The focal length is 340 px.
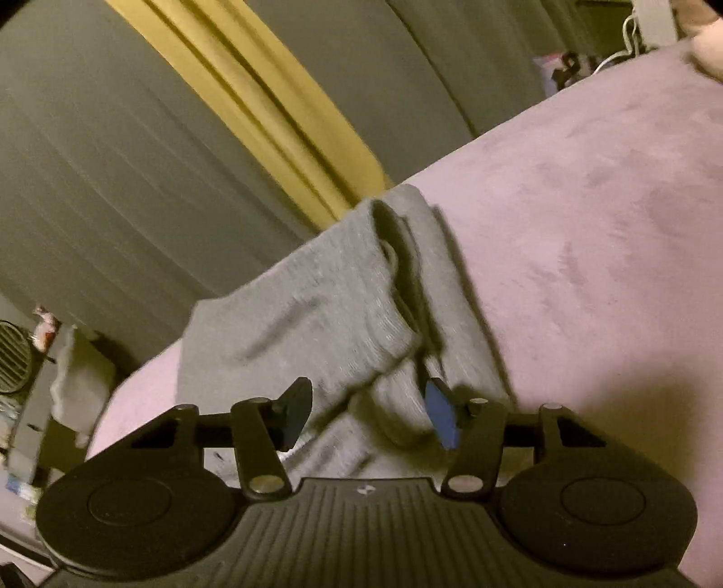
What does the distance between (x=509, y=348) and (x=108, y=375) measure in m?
1.959

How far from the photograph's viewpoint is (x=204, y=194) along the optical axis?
1.065 meters

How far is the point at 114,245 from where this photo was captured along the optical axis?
1.107 metres

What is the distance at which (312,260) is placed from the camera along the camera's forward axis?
29.4 centimetres

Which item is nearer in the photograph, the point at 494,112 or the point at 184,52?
the point at 184,52

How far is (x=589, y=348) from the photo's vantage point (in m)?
0.209

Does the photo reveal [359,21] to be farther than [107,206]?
No

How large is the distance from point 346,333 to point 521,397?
131mm

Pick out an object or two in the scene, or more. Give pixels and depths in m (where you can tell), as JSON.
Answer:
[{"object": "pants", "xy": [326, 312], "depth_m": 0.256}, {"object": "round vent", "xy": [14, 358]}, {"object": "yellow strip", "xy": [271, 104], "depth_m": 0.942}, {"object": "grey curtain", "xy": [113, 172], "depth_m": 0.904}]

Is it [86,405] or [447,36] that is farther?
[86,405]

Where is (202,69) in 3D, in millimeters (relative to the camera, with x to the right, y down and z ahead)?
(-529, -754, 767)

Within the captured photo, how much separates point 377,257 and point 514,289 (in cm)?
12.3

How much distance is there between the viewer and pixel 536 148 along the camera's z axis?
0.380m

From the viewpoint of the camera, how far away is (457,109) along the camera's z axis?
99.3 centimetres

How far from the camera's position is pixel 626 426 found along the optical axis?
0.523 feet

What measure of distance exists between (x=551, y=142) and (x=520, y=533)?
0.474 m

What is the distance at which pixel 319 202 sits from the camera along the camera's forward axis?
117.9 cm

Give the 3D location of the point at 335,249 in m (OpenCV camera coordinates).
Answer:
(-0.029, -0.050, 0.275)
